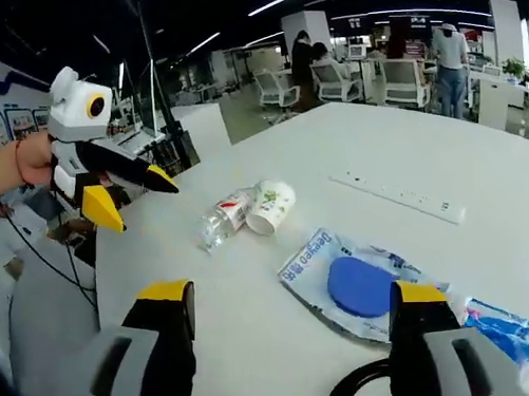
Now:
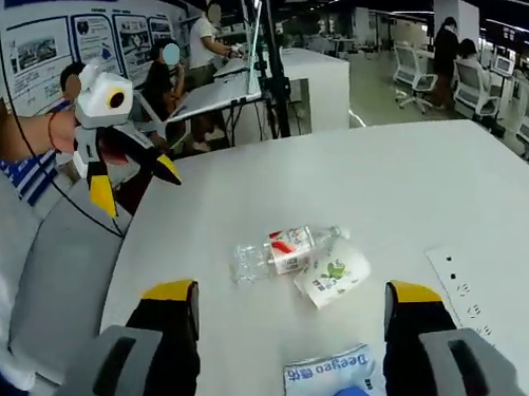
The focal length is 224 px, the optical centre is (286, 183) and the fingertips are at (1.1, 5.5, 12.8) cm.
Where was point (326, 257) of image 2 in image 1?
[259, 192]
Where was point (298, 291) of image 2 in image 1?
[254, 233]
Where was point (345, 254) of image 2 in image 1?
[272, 185]
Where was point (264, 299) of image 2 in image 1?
[234, 250]
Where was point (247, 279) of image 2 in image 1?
[214, 243]
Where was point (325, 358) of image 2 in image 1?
[301, 248]
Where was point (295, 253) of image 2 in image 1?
[239, 205]
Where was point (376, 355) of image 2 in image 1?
[333, 229]
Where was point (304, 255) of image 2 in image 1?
[245, 204]
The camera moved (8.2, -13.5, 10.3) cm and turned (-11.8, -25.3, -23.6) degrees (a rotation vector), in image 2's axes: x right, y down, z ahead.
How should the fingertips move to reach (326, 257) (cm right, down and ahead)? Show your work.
Match in image 1: (259, 192)
Lens distortion: small
Corrected for the turn = (259, 192) rotated by (11.8, 25.3, 23.6) degrees = (367, 154)
Shift in y = 154 - 257 = -103 px
Pixels from centre = 154 - 183 = -29 px
Depth = (focal length * move down - pixels from centre * move ahead) / shift = (224 * (-13.5) - (-29) * 10.3) / (-103) = (-3024 - (-298.7)) / (-103) = -2725.3 / (-103) = 26.5 cm
Right of the camera: about 5.0 cm
Down from the camera: about 9.1 cm
Offset = (right, down, depth) - fingertips = (5.0, 9.1, 26.5) - (1.1, 5.5, 12.8) = (3.9, 3.6, 13.7) cm
Between the fingers? no
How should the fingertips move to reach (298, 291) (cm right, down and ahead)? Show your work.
Match in image 1: (254, 233)
Lens distortion: too large to triangulate
Estimated depth: about 28.4 cm
Right of the camera: about 1.6 cm
Down from the camera: about 15.1 cm
Offset = (right, down, depth) - fingertips = (1.6, 15.1, 28.4) - (1.1, 5.5, 12.8) = (0.5, 9.6, 15.6) cm
Between the fingers? no
